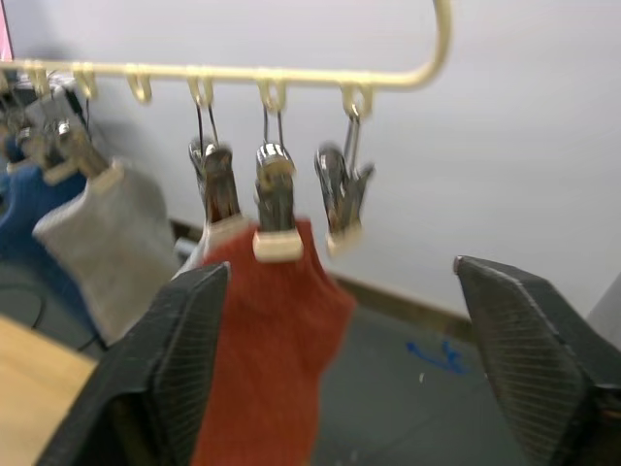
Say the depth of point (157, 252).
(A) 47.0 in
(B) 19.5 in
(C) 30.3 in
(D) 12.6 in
D
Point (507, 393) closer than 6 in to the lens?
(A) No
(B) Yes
B
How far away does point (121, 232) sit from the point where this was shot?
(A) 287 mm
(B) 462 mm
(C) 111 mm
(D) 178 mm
A
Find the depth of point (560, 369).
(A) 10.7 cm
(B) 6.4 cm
B
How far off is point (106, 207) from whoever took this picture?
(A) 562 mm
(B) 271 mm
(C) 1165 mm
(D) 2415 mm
B
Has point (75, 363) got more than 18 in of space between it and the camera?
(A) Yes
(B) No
B
